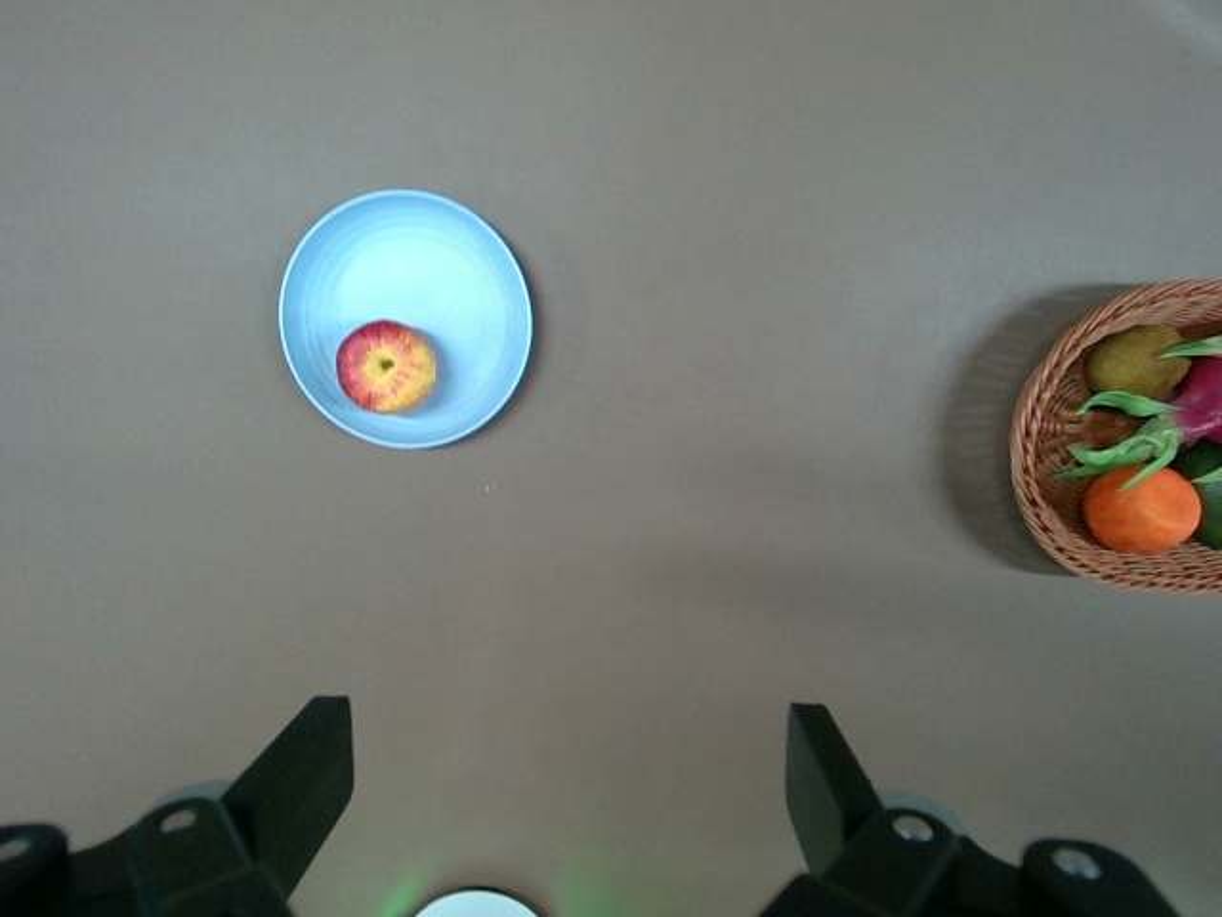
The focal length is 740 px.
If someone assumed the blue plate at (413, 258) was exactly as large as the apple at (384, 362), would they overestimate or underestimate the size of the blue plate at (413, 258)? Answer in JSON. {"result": "underestimate"}
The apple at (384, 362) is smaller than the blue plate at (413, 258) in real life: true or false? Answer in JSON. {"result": "true"}
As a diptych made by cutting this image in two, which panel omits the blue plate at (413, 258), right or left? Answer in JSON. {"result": "right"}
